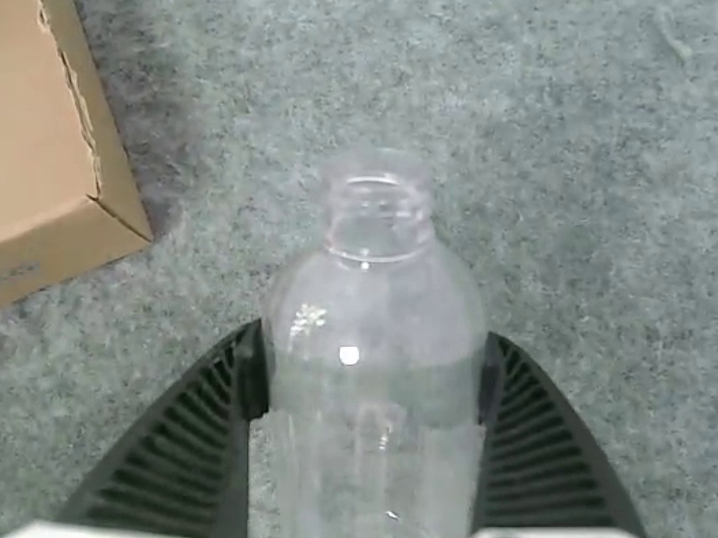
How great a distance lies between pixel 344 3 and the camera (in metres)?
0.275

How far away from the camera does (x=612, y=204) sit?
0.245m

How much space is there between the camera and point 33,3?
283mm

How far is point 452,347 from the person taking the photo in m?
0.134

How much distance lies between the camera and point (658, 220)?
9.54 inches

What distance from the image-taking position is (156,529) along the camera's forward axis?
0.082 meters

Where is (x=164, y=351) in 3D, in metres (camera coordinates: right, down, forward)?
(-0.074, 0.031, 0.239)

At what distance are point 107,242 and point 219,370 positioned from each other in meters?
0.130

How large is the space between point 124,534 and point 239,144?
201mm

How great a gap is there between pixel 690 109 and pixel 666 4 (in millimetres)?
53

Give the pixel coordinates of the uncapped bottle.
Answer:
(374, 262)

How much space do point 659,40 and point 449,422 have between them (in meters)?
0.214

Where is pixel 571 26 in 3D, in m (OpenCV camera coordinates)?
(0.094, -0.107, 0.266)

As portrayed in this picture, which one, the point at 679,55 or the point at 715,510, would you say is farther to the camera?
the point at 679,55

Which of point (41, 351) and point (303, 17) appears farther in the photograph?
point (303, 17)

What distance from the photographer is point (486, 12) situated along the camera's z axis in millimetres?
270

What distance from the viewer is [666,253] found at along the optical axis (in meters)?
0.239

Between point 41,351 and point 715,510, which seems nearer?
point 715,510
